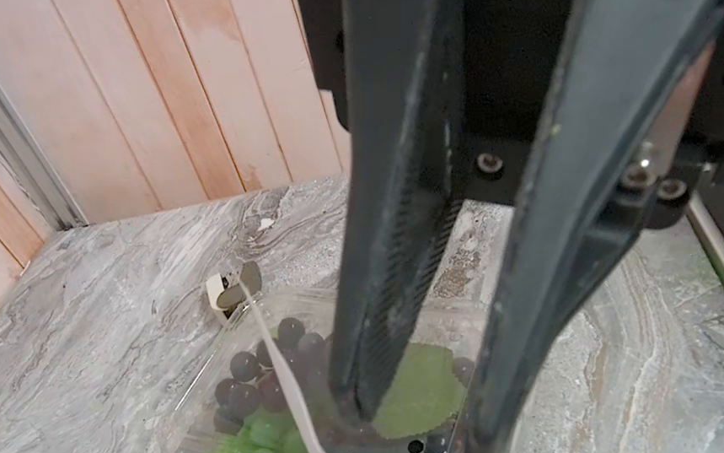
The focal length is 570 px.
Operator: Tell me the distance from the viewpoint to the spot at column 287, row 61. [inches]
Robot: I'd estimate 27.0 inches.
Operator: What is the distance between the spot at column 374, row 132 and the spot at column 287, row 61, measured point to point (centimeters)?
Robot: 61.9 centimeters or so.
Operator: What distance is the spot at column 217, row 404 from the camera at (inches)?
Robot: I'd estimate 13.4 inches.
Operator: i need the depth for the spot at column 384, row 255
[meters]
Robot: Close to 0.090 meters.
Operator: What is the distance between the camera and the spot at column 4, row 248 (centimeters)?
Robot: Maybe 70.4 centimeters.
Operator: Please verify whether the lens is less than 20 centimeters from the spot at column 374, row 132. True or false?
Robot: True
